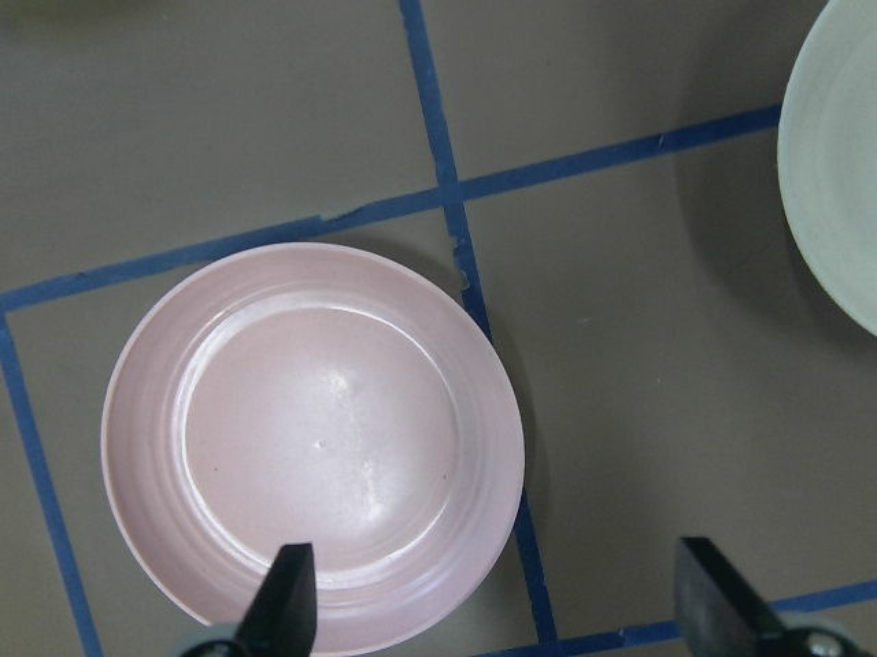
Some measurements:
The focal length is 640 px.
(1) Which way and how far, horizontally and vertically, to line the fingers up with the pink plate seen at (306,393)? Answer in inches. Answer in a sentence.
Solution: The in-plane displacement between the gripper axis and the pink plate amounts to 3.2 inches left and 0.3 inches up.
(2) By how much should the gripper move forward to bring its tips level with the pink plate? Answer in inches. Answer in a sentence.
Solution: Moving straight along its axis, the tool tip reaches the level of the pink plate after 6.4 inches.
